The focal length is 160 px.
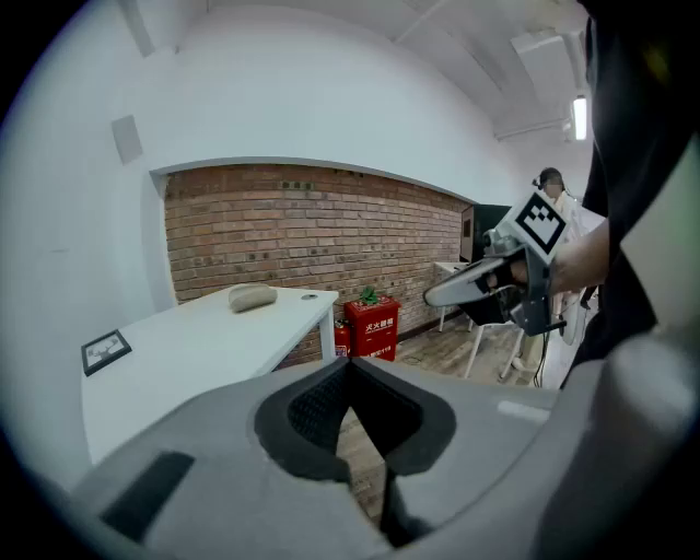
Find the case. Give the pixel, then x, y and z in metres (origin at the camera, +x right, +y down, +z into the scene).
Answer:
(253, 296), at (-0.328, 0.064, 0.510)

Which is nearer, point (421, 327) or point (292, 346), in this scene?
point (292, 346)

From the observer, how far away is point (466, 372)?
949mm

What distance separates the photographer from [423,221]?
55.00 inches

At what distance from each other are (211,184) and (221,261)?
0.450 m

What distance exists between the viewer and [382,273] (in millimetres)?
1282

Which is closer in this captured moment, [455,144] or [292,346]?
[292,346]

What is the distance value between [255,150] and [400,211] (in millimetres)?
1091

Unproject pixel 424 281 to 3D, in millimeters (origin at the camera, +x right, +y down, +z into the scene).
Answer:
(727, 34, 1531)

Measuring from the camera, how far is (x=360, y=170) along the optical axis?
37.83 inches

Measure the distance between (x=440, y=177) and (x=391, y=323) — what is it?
4.356 ft

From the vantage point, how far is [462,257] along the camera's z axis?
4.311ft

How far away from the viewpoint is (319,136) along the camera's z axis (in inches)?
30.18

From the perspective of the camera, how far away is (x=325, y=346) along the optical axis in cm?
73.2

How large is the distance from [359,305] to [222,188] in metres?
1.111

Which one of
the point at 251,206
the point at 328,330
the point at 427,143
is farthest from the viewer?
the point at 427,143

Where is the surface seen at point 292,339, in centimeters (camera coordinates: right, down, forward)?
(-14.0, 14.9, 37.5)

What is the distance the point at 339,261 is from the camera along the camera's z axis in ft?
3.642
